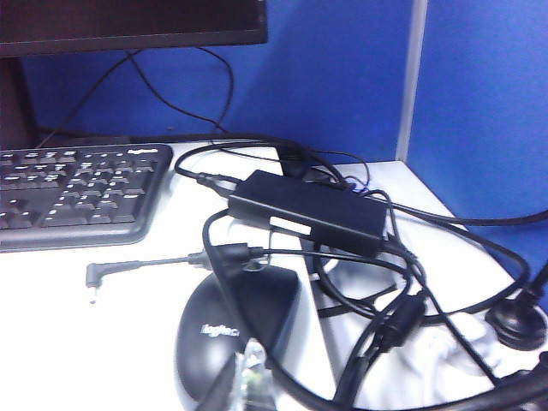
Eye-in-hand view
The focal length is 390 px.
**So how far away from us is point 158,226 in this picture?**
0.340 metres

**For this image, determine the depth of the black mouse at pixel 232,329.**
0.189 metres

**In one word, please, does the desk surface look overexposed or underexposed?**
Overexposed.

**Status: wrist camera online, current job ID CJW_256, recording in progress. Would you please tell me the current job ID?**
The current job ID is CJW_256.

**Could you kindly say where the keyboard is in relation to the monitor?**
The keyboard is on the desk in front of the monitor.

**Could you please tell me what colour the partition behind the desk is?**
It is blue.

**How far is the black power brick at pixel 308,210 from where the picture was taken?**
0.319 metres

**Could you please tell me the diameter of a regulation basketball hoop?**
A regulation basketball hoop is 18 inches (about 46 cm) in diameter.

